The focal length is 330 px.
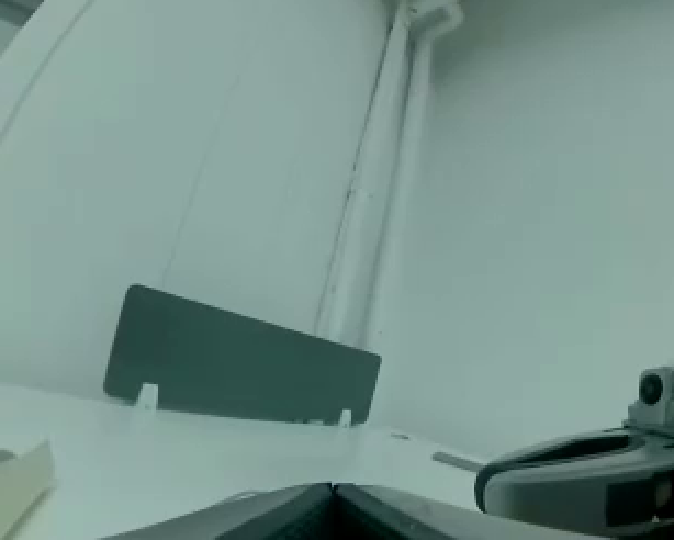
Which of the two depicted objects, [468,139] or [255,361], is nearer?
[255,361]

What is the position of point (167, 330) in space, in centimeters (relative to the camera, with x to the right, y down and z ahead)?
(-36.7, 12.3, 66.2)

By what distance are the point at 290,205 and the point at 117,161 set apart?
20.67 inches

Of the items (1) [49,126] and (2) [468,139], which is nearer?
(1) [49,126]

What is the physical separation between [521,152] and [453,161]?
295 millimetres

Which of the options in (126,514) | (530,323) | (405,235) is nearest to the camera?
(126,514)

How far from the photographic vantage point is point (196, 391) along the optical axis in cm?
68.8

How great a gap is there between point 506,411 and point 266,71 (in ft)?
4.406

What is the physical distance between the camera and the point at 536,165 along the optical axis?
1.147 m

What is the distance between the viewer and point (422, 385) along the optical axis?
113.2 centimetres

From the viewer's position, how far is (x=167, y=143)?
0.810 m

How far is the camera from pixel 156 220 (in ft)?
2.557

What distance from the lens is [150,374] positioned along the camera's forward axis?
62.5 cm

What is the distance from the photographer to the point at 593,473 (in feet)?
0.321

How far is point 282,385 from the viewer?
844 mm

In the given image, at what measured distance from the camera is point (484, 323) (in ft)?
3.518

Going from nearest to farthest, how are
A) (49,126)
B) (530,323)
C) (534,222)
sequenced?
(49,126)
(530,323)
(534,222)

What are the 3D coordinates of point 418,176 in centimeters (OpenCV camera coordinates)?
(37.1, -43.5, 151.4)

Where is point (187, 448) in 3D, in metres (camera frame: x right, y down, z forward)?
(-0.250, 0.291, 0.469)

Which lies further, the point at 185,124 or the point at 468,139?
the point at 468,139

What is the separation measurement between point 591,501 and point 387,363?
1.187 metres

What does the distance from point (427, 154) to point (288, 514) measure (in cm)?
163.7

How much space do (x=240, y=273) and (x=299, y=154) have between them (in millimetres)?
464
